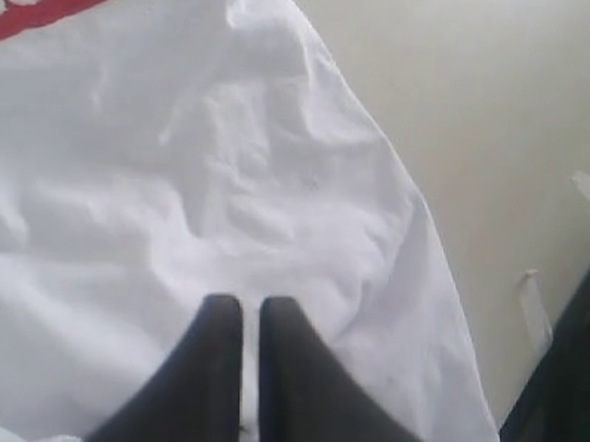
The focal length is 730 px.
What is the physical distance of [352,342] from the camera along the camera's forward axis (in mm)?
424

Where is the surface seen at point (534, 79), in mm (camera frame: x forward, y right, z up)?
(550, 179, 107)

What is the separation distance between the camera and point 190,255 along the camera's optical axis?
0.384m

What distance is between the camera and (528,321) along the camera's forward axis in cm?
49.3

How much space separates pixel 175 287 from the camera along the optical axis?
1.234 ft

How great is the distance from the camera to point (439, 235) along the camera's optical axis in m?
0.472

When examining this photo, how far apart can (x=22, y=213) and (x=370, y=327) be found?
205 mm

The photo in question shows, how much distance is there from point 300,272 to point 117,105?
0.137 meters

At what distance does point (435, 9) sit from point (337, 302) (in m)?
0.231

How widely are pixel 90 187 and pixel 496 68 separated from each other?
1.035ft

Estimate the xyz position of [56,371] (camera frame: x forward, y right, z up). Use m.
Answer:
(0.342, -0.112, -0.070)

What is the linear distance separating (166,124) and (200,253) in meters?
0.072

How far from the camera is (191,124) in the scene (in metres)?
0.398

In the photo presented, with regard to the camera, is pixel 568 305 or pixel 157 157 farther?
pixel 568 305

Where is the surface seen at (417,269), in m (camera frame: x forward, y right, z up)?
(0.455, 0.076, -0.030)

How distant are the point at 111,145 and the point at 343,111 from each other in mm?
152

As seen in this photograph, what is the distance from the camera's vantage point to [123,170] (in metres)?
0.375

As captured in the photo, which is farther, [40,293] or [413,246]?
[413,246]

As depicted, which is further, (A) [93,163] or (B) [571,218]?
(B) [571,218]

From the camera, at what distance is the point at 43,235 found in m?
0.349

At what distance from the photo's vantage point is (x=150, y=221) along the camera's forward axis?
376 millimetres
